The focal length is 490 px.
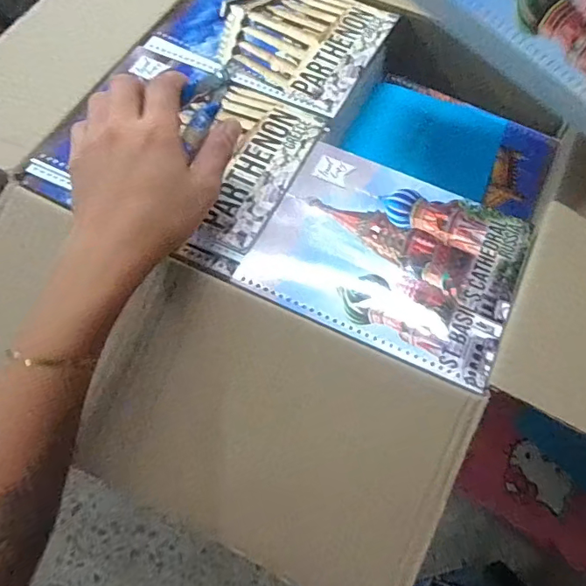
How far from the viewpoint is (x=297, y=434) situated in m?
0.37

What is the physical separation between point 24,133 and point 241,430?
0.32 metres

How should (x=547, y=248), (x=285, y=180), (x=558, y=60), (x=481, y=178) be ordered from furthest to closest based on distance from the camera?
1. (x=481, y=178)
2. (x=285, y=180)
3. (x=547, y=248)
4. (x=558, y=60)

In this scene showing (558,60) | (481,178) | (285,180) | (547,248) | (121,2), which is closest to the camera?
(558,60)

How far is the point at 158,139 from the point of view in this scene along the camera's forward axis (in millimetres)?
327

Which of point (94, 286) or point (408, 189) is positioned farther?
point (408, 189)

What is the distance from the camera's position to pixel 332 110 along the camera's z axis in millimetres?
435

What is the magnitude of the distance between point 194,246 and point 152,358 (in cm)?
8.9

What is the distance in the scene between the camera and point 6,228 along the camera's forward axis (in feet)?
1.40

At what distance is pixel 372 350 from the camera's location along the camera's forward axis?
1.161 feet

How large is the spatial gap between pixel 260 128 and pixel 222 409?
236 mm

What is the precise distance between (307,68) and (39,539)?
41.3 centimetres

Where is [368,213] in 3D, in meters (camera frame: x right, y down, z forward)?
(0.062, -0.065, 0.391)

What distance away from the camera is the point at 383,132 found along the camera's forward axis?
46.8cm

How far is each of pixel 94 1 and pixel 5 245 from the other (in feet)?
1.03

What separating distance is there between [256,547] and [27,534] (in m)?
0.14

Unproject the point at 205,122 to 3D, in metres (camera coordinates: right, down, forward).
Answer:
(-0.061, -0.122, 0.353)

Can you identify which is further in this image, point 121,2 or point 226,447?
point 121,2

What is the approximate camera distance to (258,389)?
1.225 ft

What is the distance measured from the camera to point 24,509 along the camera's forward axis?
32.9 cm

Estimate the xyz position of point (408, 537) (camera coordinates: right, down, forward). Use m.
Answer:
(0.081, 0.166, 0.349)

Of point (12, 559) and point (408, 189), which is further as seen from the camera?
point (408, 189)

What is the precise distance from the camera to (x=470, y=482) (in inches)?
23.47
